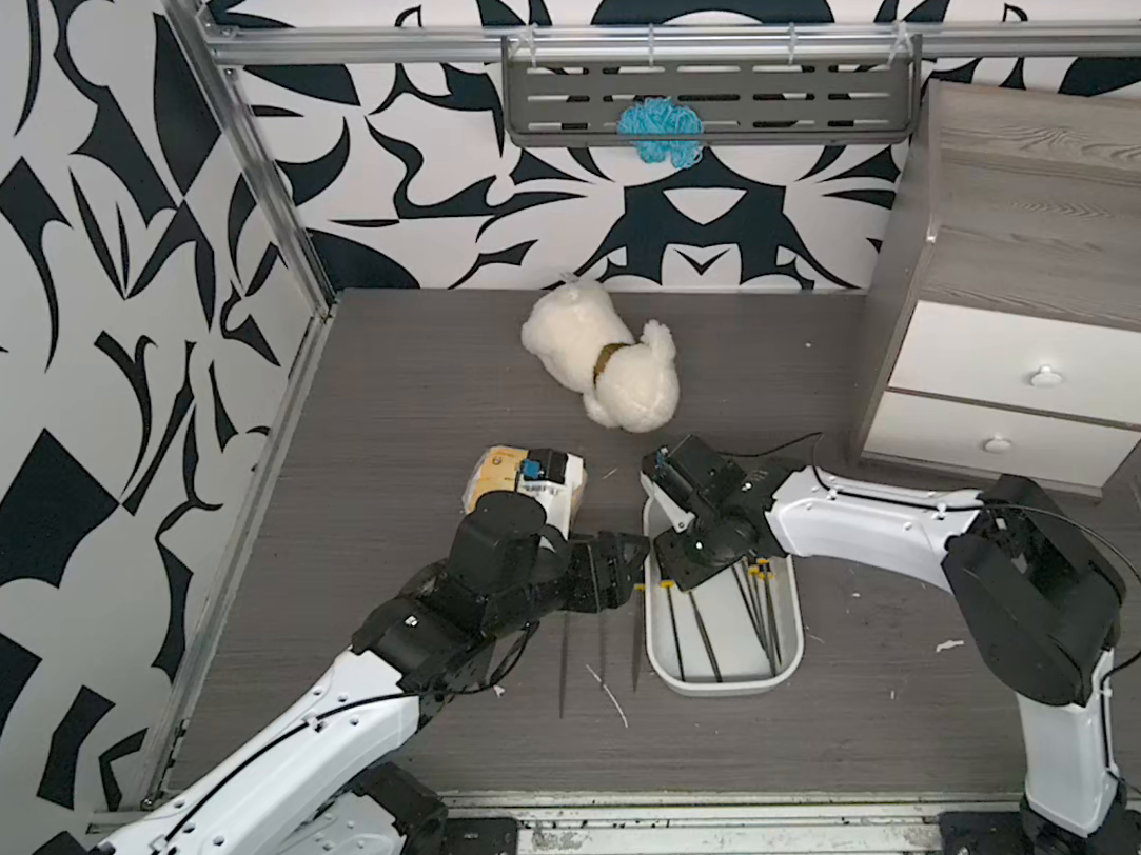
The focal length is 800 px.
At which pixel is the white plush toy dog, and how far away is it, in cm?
(629, 382), 101.7 cm
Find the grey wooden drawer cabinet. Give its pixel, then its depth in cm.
(1055, 273), 81.1 cm
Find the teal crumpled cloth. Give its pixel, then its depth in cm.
(667, 116), 92.0 cm
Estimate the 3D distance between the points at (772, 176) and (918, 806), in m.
0.783
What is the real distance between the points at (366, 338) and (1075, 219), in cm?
95.0
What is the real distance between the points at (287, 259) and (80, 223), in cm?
39.7
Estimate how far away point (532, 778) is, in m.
0.808
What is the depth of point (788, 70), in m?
0.960
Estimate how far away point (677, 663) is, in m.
0.875
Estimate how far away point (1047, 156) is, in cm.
91.8
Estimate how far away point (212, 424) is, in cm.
99.5
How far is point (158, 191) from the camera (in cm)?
88.9
